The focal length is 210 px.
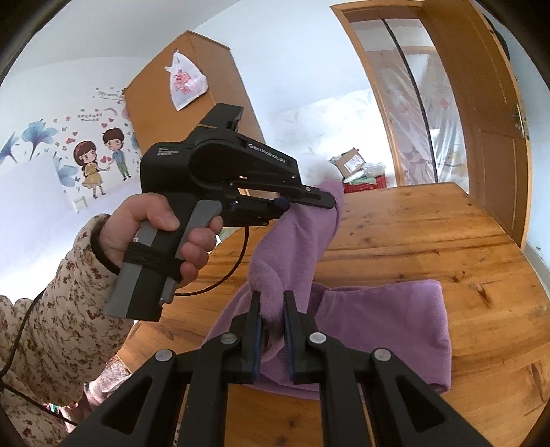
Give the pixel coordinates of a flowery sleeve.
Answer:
[58, 309]

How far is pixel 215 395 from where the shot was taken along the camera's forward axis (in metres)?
0.047

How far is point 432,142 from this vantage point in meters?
1.340

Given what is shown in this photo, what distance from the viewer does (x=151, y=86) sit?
102.8cm

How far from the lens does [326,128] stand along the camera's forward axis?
4.644 ft

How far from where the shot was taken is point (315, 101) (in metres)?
1.333

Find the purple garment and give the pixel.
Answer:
(388, 330)

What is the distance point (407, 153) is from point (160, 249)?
1994 millimetres

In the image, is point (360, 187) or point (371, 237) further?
point (360, 187)

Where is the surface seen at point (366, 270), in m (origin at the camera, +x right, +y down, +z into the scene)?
(0.152, 0.049, 0.320)

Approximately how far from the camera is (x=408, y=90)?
1.194 metres

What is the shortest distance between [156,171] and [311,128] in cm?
160.4

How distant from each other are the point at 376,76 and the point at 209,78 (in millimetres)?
1225

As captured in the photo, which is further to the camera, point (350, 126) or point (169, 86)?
point (350, 126)

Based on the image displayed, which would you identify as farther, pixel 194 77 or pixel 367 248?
pixel 194 77

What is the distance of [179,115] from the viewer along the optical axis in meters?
1.107

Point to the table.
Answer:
(429, 234)

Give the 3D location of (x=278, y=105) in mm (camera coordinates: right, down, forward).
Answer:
(36, -1079, 1438)

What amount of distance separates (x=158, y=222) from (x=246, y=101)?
5.575 feet

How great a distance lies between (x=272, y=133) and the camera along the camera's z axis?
5.191ft
